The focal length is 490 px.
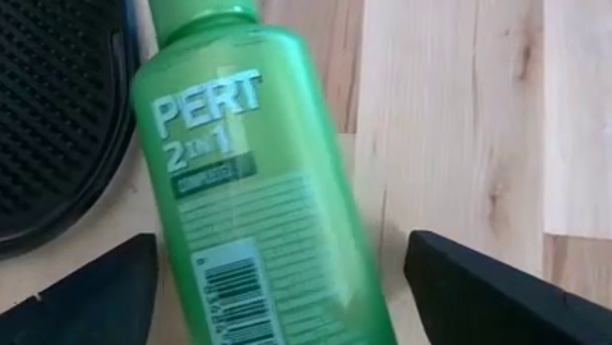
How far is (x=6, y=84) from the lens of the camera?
107 millimetres

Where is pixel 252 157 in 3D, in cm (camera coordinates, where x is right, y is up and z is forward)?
(-1.0, 0.3, 8.9)

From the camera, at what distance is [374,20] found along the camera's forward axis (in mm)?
124

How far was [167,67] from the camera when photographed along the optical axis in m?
0.090

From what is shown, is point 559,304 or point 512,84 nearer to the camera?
point 559,304

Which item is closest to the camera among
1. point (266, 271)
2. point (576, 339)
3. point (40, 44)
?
point (576, 339)

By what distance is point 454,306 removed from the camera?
0.302ft

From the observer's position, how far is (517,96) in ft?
0.410

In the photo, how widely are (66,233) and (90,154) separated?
0.76 inches

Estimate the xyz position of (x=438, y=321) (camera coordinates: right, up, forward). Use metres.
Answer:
(0.025, -0.028, 0.098)

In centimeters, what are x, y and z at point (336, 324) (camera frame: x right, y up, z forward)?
(0.5, -2.6, 8.7)

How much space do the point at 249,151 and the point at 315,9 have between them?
5.1cm

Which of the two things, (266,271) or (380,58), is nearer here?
(266,271)

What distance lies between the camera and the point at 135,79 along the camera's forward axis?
0.303 ft

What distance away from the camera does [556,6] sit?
0.129 metres

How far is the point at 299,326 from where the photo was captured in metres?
0.086

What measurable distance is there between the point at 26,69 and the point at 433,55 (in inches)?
3.84

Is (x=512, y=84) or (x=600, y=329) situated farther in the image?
(x=512, y=84)

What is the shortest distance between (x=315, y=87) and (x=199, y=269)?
0.135 feet

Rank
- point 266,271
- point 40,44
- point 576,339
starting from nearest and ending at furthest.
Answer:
point 576,339, point 266,271, point 40,44

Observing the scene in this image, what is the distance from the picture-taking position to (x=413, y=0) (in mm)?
126

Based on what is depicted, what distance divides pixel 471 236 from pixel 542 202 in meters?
0.019

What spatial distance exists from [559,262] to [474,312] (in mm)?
45
